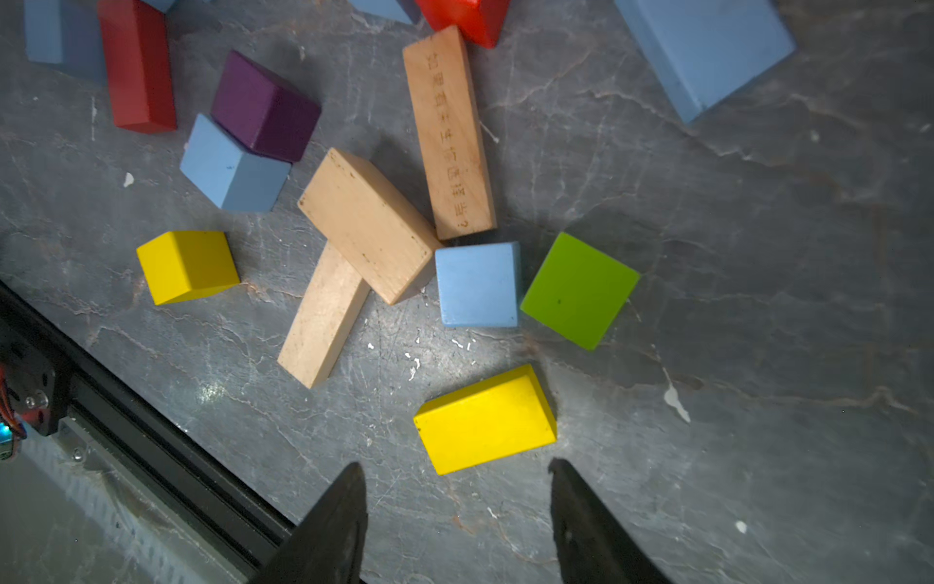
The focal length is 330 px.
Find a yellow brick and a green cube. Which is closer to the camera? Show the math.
Yellow brick: at (484, 420), depth ≈ 14.7 cm
Green cube: at (578, 291), depth ≈ 11.4 cm
Depths: 11.4 < 14.7
Closer to the camera: green cube
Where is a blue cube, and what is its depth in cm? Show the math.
Pixel: (477, 284)
Edge pixels: (477, 245), (477, 327)
Apparent span = 327 - 245 = 82 px
True span ≈ 2.9 cm
Depth = focal length · true span / apparent span = 330 · 2.9 / 82 = 11.7 cm
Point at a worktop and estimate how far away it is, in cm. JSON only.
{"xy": [759, 302], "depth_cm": 12.3}
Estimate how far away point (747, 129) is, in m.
0.118
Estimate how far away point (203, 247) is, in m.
0.178
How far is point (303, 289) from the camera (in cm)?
18.3
